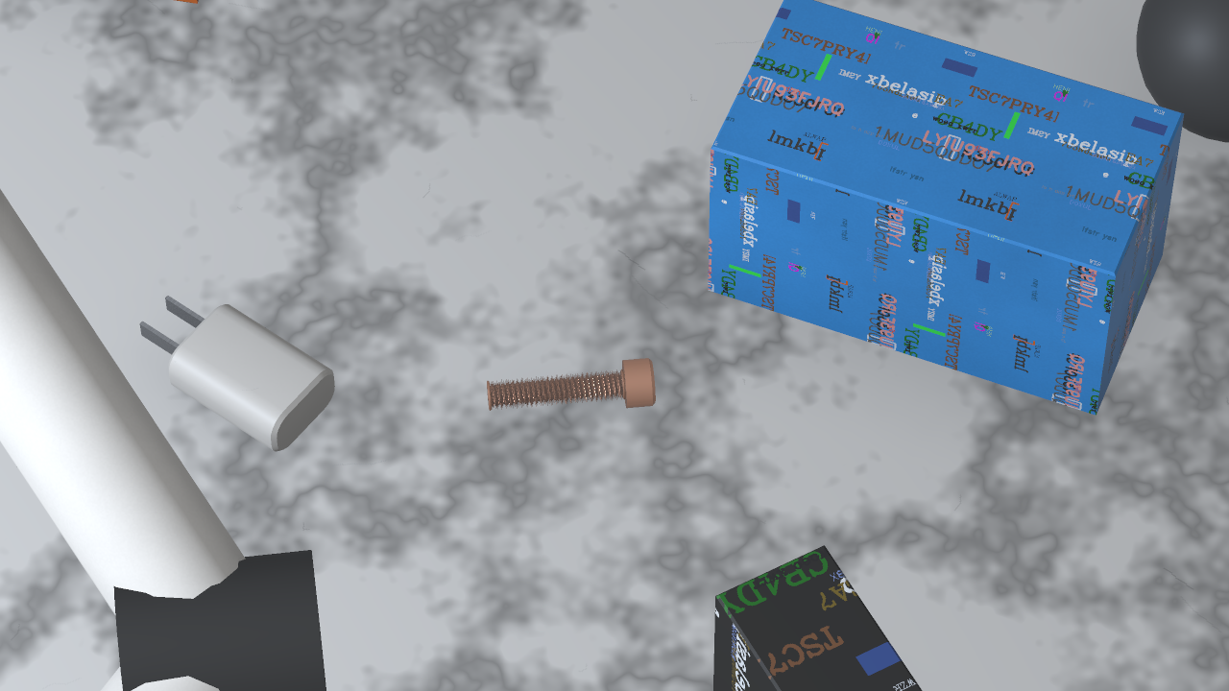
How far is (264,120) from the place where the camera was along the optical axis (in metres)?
1.570

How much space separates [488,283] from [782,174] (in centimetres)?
12.1

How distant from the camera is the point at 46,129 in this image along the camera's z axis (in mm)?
1568

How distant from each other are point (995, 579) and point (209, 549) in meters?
0.276

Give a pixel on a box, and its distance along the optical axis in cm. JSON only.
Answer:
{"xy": [941, 202], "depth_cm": 145.2}

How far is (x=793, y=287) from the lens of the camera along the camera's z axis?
59.35 inches

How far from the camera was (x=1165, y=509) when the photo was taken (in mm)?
1479

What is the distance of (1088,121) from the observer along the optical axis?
1.470m

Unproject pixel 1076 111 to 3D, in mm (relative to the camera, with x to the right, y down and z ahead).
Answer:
(145, -74, 1472)

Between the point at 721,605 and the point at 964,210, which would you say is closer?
the point at 721,605

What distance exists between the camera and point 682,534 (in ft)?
4.838

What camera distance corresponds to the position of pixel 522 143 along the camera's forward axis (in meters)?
1.564

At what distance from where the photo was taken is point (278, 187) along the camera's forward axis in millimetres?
1554

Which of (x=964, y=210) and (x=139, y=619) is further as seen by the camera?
(x=964, y=210)

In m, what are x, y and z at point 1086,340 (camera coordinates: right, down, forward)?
(0.148, -0.002, 1.468)

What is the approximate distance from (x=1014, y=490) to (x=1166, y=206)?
0.346 feet

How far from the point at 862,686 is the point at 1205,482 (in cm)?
19.5

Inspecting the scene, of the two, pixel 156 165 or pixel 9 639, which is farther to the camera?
pixel 156 165
